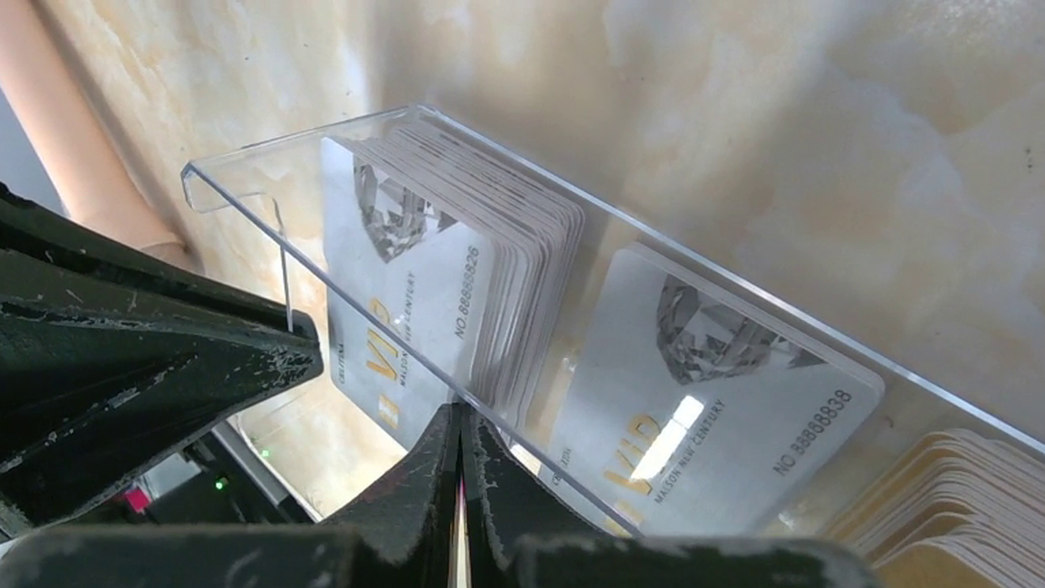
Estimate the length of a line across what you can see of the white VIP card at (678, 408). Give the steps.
Real size ~ 5.3 cm
Edges: (581, 354), (806, 479)
Apparent size = sqrt((806 - 581)**2 + (479 - 354)**2) = 257 px
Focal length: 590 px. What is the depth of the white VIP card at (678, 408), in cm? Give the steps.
Depth = focal length * real size / apparent size = 590 * 5.3 / 257 = 12.2 cm
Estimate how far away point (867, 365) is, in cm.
10.4
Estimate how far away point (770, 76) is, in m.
0.094
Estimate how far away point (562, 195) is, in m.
0.133
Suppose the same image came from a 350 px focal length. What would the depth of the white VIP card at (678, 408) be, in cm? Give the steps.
Depth = focal length * real size / apparent size = 350 * 5.3 / 257 = 7.2 cm
